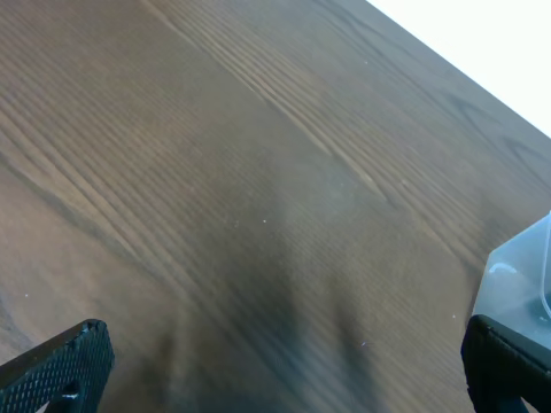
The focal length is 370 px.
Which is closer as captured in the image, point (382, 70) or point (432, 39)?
point (382, 70)

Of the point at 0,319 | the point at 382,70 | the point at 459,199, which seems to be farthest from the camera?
the point at 382,70

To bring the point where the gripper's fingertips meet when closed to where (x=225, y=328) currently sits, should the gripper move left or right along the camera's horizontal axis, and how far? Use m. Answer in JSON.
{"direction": "left", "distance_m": 0.028}

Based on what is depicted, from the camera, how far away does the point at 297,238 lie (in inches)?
10.37

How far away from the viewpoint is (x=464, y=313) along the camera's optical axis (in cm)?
28.0

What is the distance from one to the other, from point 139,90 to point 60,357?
0.251m

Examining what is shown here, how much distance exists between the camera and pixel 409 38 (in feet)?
1.770

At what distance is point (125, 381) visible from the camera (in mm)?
178

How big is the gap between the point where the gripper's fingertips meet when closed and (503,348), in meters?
0.052

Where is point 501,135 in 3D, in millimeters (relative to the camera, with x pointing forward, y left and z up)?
(472, -289, 91)

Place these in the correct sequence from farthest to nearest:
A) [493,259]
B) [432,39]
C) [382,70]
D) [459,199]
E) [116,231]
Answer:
1. [432,39]
2. [382,70]
3. [459,199]
4. [493,259]
5. [116,231]

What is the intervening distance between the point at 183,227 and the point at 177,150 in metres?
0.063

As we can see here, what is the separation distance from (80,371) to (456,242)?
0.314 meters

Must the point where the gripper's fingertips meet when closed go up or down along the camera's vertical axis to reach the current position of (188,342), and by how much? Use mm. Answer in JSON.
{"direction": "down", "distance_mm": 39}

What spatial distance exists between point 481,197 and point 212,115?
279 millimetres

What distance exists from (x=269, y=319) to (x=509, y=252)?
8.14 inches

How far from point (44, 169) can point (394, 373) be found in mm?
248

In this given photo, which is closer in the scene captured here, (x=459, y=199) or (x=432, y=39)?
(x=459, y=199)

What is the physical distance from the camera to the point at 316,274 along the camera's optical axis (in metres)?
0.252

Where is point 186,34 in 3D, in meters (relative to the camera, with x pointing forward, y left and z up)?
(0.349, 0.084, 0.161)

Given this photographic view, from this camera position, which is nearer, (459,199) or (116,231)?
(116,231)

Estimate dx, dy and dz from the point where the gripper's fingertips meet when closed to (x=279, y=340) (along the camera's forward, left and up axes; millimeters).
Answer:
(122, -3, -44)

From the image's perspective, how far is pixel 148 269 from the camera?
212mm

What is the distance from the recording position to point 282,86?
1.176ft

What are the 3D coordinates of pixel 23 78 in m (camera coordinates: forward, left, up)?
(0.253, 0.172, 0.087)

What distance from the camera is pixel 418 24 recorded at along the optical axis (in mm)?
543

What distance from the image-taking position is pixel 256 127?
31.1 centimetres
